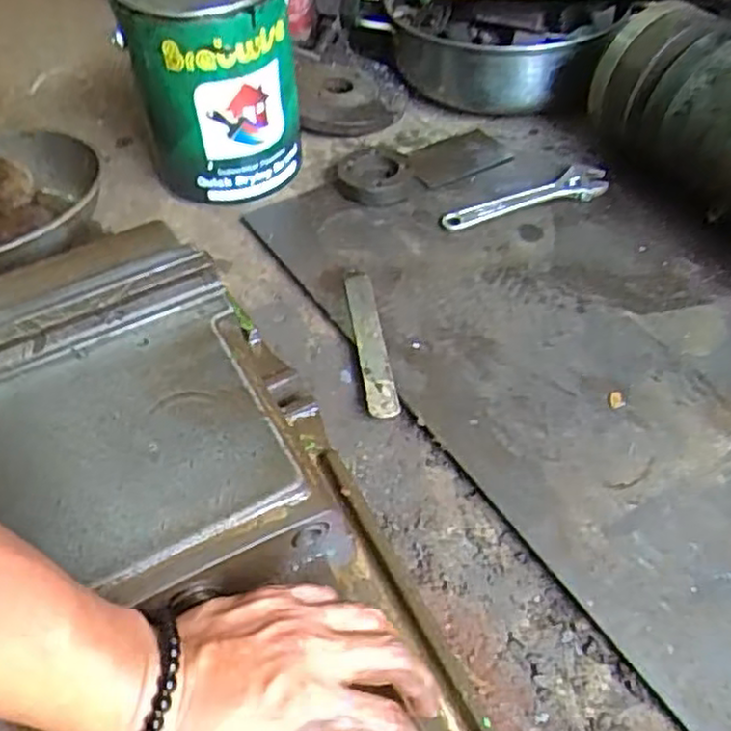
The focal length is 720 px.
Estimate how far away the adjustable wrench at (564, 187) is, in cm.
77.2
